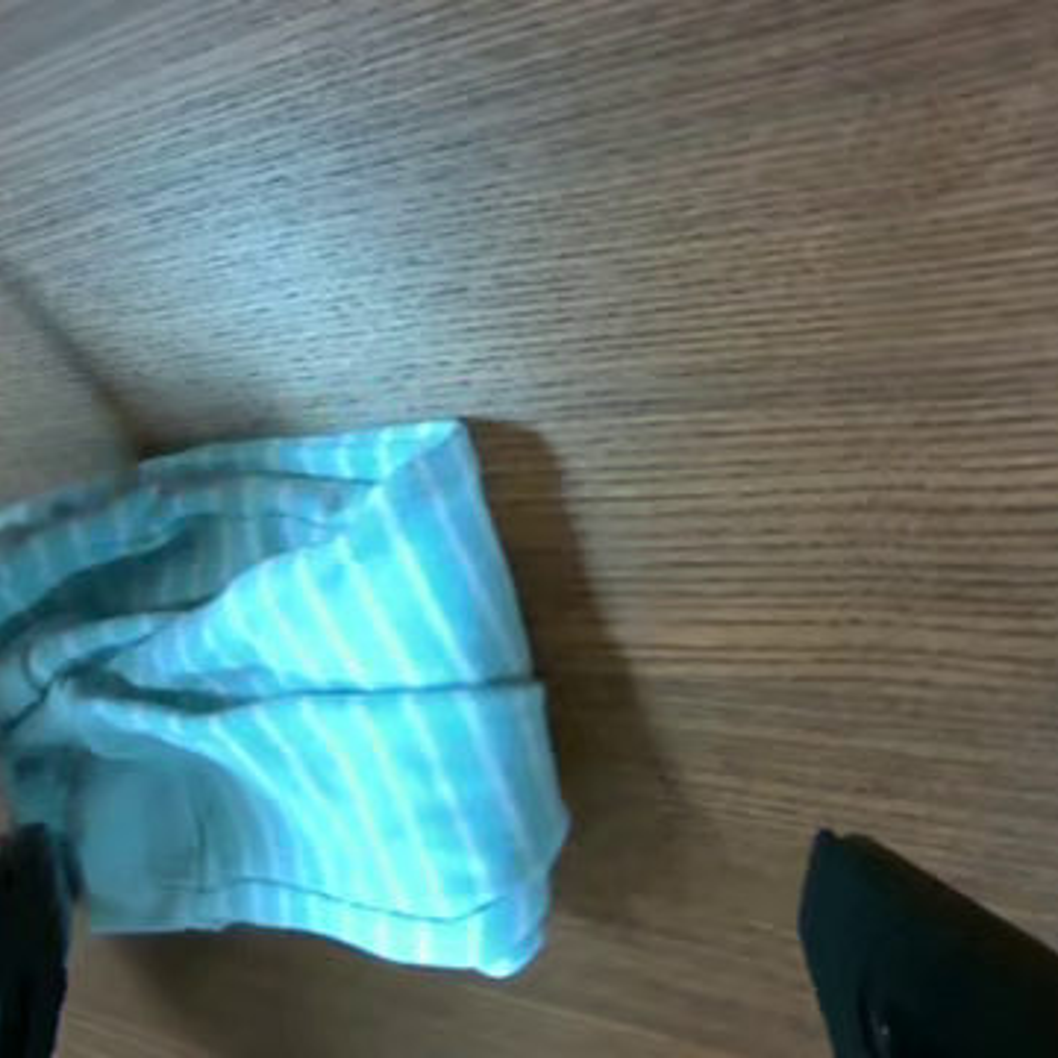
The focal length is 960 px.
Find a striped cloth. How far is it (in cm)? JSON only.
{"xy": [254, 706], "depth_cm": 20.7}
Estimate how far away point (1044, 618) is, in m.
0.155
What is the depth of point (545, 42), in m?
0.174
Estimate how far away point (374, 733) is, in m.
0.193
